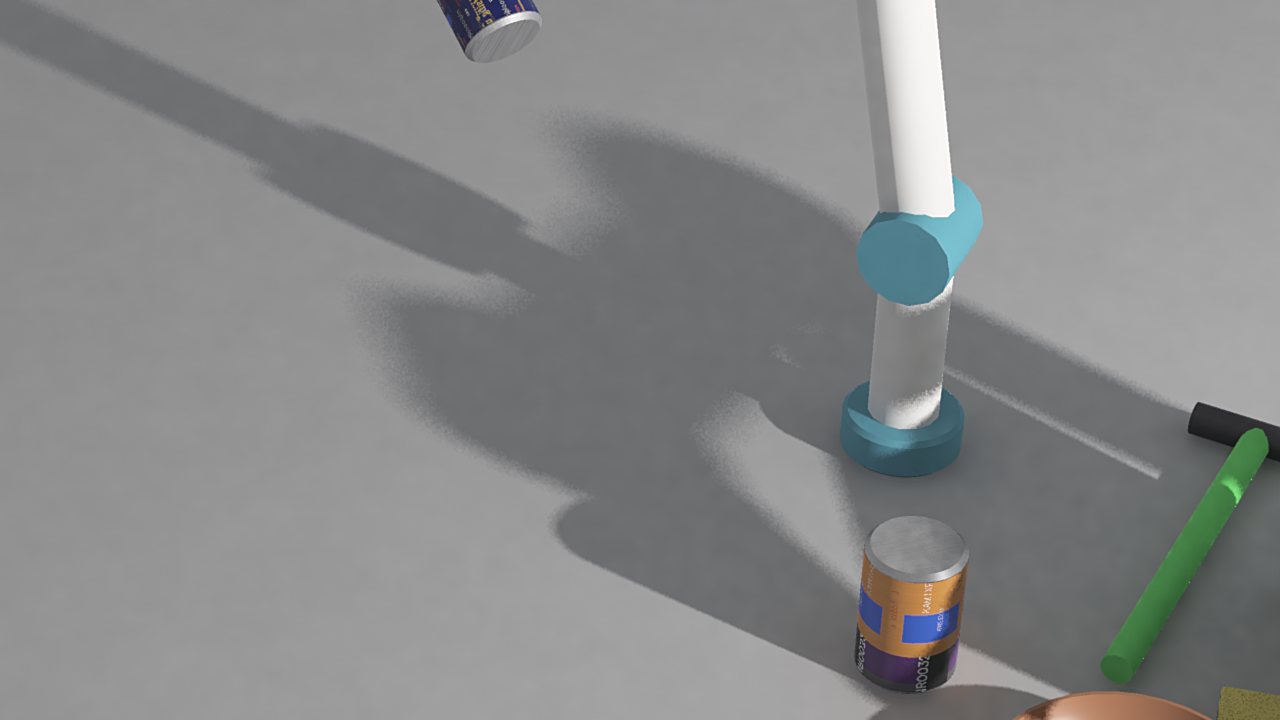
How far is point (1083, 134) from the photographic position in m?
2.701

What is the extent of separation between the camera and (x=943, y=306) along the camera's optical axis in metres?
2.187

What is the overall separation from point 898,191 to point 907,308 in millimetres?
102

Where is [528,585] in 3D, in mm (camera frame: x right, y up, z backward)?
(-83, -169, -2127)

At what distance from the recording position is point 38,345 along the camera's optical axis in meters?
2.368

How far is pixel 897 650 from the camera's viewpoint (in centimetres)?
201.1

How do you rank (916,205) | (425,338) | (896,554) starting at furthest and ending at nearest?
(425,338) > (916,205) > (896,554)

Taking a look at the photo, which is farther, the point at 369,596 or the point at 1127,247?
the point at 1127,247

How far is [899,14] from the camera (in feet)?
6.725

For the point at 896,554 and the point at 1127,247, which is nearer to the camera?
the point at 896,554

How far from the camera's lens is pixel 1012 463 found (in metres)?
2.268

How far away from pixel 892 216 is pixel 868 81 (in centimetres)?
10.6

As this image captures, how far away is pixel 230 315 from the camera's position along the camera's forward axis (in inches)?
94.97

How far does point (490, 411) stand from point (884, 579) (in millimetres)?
450

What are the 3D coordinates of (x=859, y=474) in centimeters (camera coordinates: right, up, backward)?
(17.4, -9.1, -225.1)

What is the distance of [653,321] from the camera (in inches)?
95.33

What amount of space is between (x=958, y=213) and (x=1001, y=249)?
15.05 inches
